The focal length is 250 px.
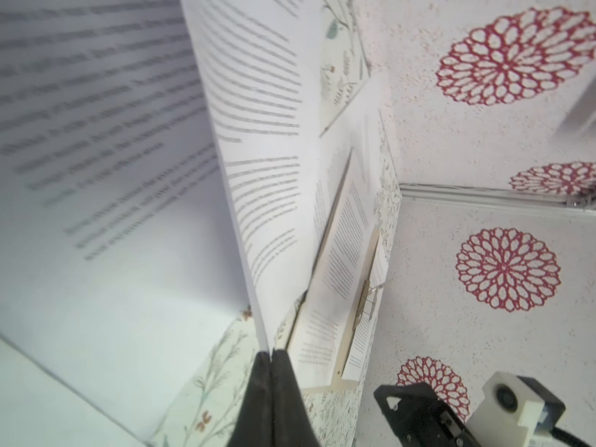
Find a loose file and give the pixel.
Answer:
(254,294)

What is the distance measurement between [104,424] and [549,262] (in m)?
0.932

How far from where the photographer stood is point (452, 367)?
73.0cm

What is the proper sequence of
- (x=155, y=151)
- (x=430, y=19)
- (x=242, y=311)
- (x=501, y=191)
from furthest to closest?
(x=501, y=191) > (x=430, y=19) > (x=242, y=311) > (x=155, y=151)

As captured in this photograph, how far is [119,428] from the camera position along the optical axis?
121 mm

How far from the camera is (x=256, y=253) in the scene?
199 mm

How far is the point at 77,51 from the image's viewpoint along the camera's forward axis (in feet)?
0.279

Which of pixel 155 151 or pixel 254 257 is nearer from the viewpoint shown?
pixel 155 151

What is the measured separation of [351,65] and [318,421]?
498mm

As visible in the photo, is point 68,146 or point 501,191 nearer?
point 68,146

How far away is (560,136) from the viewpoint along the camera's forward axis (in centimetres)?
50.1

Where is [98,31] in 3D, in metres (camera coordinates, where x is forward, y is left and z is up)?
(0.090, 0.078, 0.070)

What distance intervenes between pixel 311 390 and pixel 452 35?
1.639ft

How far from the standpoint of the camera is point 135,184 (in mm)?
111

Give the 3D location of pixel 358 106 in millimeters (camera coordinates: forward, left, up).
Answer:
(354, -81, 152)

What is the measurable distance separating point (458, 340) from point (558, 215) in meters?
0.392

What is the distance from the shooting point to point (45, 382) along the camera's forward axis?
0.298ft

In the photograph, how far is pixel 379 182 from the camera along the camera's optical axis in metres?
0.529
